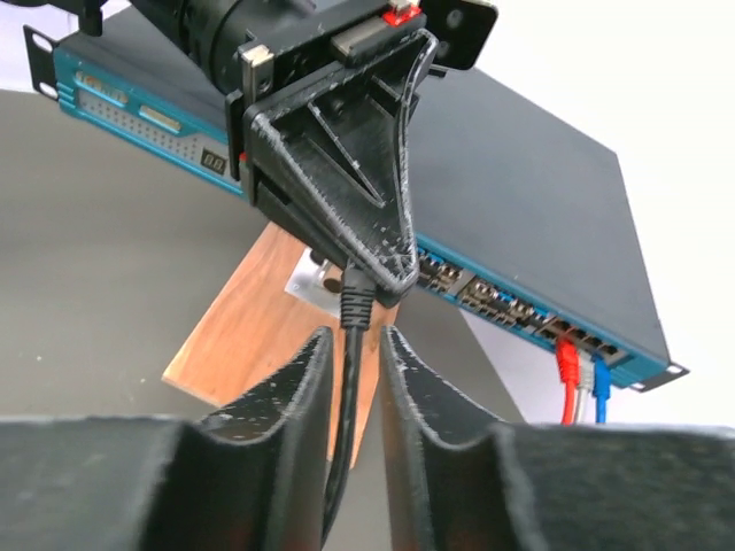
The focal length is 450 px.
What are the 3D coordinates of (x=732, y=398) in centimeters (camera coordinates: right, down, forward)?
(37.7, 12.4, 45.9)

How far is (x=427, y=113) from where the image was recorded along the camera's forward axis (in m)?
0.38

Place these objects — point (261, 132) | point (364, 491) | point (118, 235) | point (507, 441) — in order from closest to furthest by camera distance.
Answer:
1. point (507, 441)
2. point (261, 132)
3. point (364, 491)
4. point (118, 235)

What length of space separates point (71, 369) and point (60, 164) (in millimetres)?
281

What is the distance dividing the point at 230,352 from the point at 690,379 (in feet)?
1.66

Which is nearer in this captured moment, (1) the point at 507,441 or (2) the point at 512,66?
(1) the point at 507,441

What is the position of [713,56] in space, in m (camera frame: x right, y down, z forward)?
(0.344, -0.221, 0.442)

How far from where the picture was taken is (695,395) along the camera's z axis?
0.48 meters

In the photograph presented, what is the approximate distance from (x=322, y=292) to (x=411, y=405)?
0.52 metres

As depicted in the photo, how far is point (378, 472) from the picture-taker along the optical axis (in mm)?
502

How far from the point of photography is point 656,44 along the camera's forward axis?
0.48 metres

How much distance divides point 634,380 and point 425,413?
0.32m

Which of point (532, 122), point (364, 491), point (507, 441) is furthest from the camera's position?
point (364, 491)

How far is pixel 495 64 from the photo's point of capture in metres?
0.64

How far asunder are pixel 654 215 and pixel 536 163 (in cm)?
19.2

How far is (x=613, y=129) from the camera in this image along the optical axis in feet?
1.71

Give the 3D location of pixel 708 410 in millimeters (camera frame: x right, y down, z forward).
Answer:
(366, 141, 477)

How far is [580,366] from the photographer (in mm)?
315

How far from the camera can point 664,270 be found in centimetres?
49.5

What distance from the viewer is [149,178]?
23.78 inches

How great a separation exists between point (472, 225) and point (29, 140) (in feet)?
1.86

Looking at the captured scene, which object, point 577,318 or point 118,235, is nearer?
point 577,318

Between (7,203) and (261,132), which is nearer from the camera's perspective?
(261,132)
